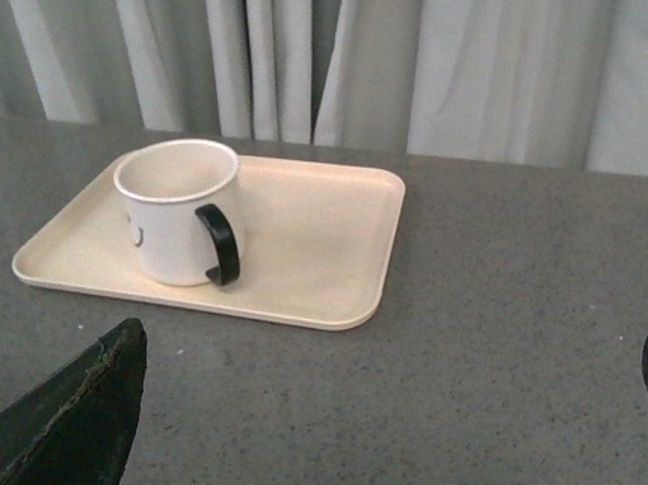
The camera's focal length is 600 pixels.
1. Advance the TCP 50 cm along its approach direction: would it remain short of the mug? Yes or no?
No.
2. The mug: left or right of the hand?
Left for the mug.
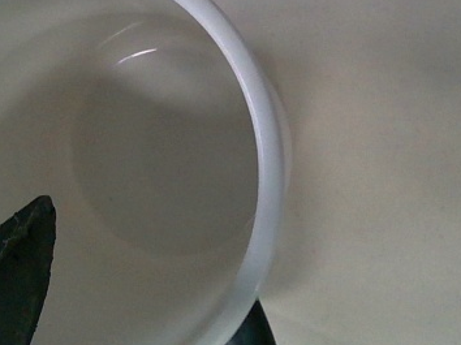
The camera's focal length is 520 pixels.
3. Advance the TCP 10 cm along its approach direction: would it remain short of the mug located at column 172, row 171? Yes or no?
No.
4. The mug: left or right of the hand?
Left for the mug.
